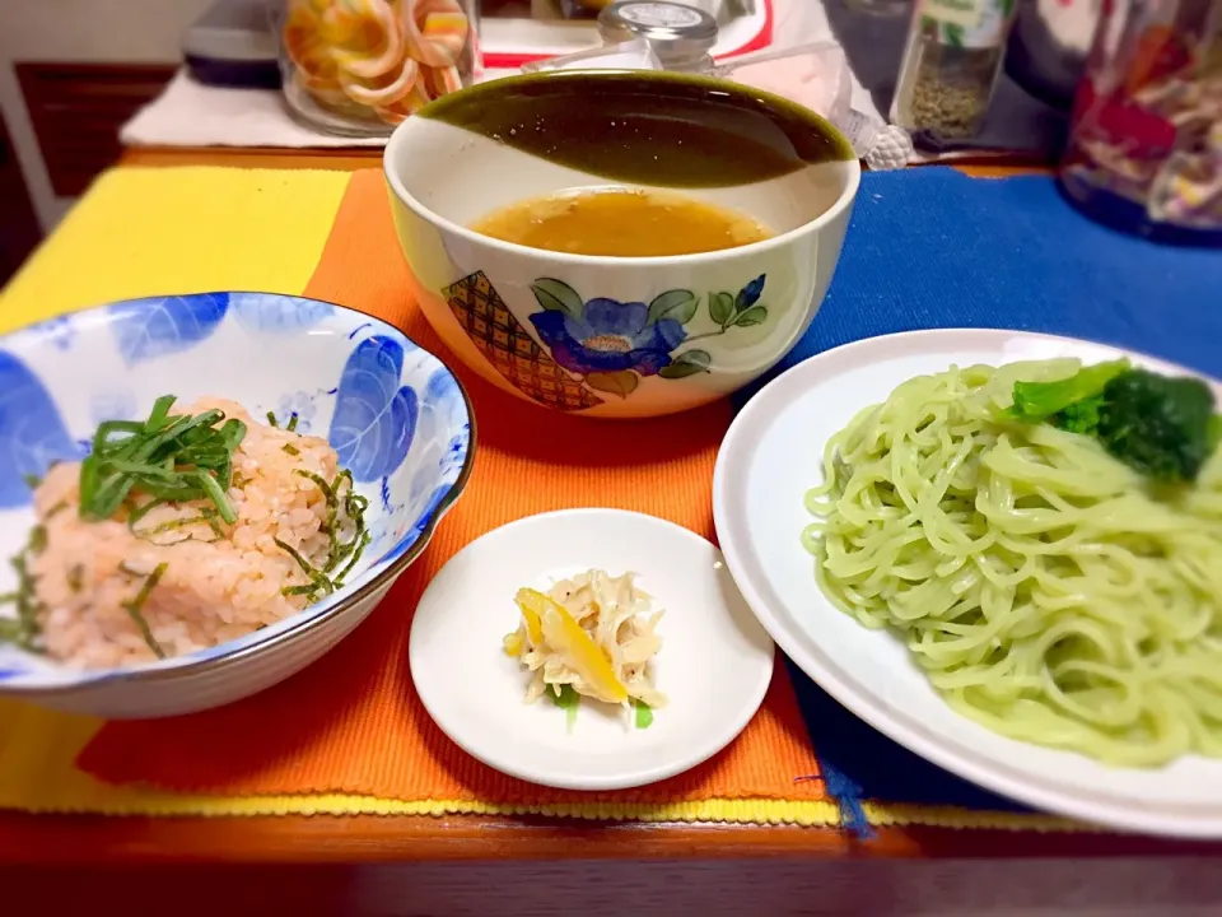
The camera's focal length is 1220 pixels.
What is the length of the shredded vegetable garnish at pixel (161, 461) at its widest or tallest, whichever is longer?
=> My estimate is 5 centimetres.
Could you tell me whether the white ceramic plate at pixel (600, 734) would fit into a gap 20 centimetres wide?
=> yes
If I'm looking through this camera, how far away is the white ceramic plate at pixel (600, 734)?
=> Approximately 33 centimetres.
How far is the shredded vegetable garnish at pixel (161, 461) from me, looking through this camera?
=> 35 centimetres.
